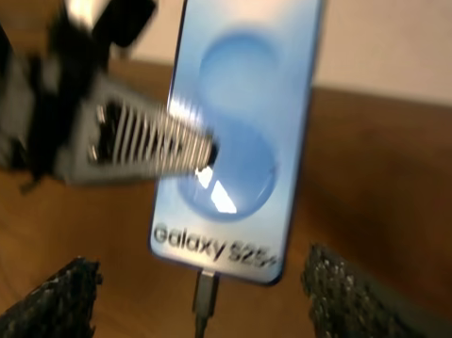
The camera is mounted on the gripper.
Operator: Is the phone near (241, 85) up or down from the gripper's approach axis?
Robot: The gripper should go up.
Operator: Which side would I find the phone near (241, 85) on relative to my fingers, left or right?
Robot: Right, no doubt.
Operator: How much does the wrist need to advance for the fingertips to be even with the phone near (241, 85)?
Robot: About 75 millimetres, forward only.
